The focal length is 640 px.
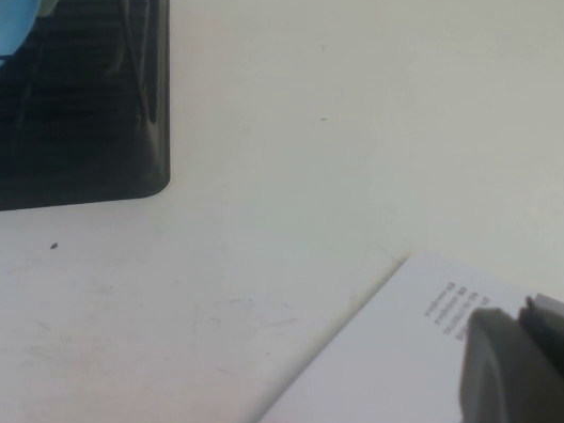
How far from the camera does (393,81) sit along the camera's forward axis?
0.431m

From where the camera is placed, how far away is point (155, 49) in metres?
0.435

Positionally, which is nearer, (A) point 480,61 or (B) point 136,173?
(B) point 136,173

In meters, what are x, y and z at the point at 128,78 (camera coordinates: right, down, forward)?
(-0.082, -0.071, 0.345)

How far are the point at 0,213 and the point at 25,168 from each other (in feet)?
0.088

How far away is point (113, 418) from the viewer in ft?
0.789

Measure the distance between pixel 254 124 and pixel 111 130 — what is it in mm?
88

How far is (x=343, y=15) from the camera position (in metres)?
0.499

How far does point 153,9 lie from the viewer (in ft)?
1.517

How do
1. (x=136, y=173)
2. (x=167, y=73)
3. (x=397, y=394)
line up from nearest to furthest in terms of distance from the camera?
(x=397, y=394) < (x=136, y=173) < (x=167, y=73)

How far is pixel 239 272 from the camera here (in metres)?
0.300

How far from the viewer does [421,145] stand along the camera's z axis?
14.92 inches

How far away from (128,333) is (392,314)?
11.4cm

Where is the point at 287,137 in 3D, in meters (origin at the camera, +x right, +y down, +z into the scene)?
(0.003, -0.044, 0.386)

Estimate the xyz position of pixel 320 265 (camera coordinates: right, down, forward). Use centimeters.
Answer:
(1.8, 2.6, 30.6)

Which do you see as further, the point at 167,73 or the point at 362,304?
the point at 167,73

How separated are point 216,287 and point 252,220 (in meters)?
0.049

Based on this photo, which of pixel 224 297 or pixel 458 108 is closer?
pixel 224 297

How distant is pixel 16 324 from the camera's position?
0.918 ft

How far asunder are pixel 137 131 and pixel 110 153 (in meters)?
0.018

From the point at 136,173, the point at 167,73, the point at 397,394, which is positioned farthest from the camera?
the point at 167,73

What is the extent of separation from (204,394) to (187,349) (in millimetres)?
24

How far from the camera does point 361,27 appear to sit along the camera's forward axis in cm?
48.6
